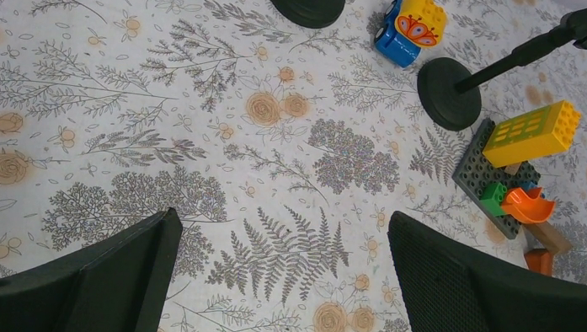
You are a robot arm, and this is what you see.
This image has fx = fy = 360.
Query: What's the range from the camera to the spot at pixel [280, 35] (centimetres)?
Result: Maybe 43.4 centimetres.
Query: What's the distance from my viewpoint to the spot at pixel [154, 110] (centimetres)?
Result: 35.1 centimetres.
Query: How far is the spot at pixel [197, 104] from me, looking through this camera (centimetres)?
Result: About 37.1 centimetres.
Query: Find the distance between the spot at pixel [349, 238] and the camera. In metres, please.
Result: I'd say 0.407 metres.
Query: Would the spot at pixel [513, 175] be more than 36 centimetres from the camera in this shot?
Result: yes
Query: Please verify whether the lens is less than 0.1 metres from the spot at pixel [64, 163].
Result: no
